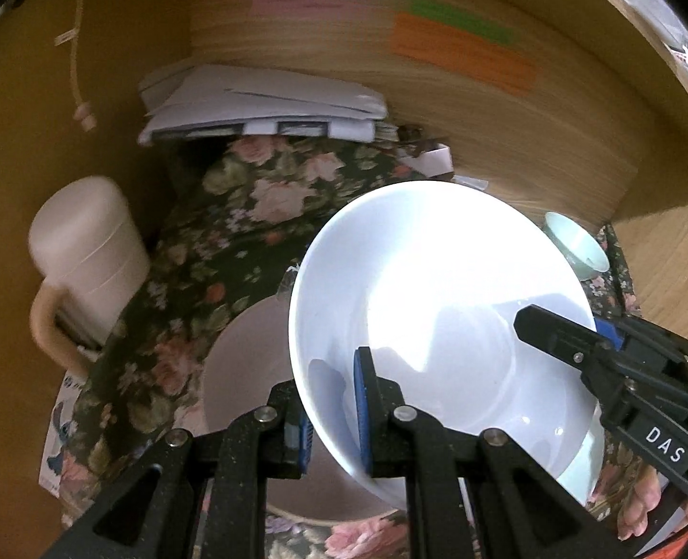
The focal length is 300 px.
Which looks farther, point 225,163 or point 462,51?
point 462,51

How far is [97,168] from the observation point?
0.555ft

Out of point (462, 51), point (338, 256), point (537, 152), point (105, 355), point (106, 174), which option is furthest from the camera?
point (537, 152)

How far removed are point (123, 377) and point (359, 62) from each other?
40.8 cm

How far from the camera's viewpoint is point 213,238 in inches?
11.27

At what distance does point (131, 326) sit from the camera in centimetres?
16.8

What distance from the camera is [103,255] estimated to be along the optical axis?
136mm

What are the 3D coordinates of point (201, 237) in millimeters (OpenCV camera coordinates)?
(-149, -44, 280)

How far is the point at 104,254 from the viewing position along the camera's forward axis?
13.6 centimetres

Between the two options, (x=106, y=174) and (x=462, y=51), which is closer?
(x=106, y=174)

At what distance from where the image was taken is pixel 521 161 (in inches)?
14.64

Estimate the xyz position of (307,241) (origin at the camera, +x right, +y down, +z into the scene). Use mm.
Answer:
(-39, -40, 312)

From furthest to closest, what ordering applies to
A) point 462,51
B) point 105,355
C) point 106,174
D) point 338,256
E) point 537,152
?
point 537,152 → point 462,51 → point 106,174 → point 105,355 → point 338,256

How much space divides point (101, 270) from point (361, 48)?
0.357 m

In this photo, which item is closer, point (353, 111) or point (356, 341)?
point (356, 341)

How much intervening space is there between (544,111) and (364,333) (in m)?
0.426

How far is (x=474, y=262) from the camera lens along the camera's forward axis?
149 millimetres

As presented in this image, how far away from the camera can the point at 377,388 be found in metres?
0.089

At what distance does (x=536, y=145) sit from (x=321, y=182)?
0.347m

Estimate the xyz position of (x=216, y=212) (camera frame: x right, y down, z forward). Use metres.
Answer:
(-0.127, -0.068, 0.269)

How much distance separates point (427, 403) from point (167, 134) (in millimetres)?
270

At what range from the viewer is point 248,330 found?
183 millimetres

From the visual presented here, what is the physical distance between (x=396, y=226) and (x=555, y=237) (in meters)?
0.359
